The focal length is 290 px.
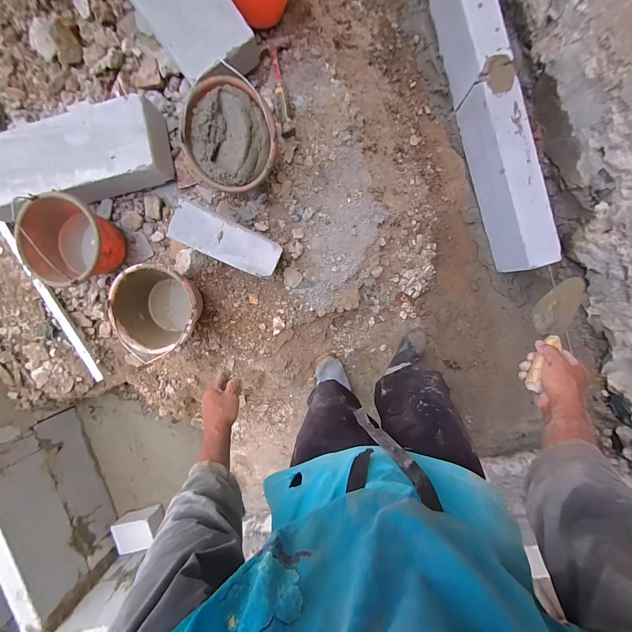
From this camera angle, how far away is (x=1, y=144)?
29.76 inches

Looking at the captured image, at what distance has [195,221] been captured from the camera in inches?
27.68

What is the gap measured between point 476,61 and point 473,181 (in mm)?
325

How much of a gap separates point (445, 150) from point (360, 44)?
17.23 inches

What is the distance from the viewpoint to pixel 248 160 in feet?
2.358

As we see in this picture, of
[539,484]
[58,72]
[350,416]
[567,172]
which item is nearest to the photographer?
[539,484]

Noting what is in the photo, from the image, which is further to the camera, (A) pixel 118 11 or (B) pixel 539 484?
(A) pixel 118 11

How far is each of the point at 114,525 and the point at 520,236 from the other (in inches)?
73.03

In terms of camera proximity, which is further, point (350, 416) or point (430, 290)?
point (430, 290)

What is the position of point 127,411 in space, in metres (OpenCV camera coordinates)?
(-0.822, 0.417, 1.270)

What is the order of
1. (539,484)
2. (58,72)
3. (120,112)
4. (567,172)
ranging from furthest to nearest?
(567,172)
(58,72)
(120,112)
(539,484)

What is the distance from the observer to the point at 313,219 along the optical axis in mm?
915

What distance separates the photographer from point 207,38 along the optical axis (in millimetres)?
710

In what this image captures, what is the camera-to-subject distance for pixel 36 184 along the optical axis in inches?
29.90

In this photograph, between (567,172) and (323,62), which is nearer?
(323,62)

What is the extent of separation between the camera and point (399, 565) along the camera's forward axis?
0.224m

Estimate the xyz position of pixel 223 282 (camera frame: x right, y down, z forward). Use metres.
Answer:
(-0.298, -0.109, 0.940)

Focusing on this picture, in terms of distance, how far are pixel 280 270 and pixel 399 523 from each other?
2.559 ft

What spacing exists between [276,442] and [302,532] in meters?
1.036

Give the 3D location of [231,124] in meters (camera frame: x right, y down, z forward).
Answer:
(-0.202, -0.457, 0.694)

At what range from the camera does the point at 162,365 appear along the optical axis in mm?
1020

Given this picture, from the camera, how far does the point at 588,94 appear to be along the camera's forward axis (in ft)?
2.597

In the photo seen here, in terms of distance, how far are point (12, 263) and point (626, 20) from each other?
1.764 metres
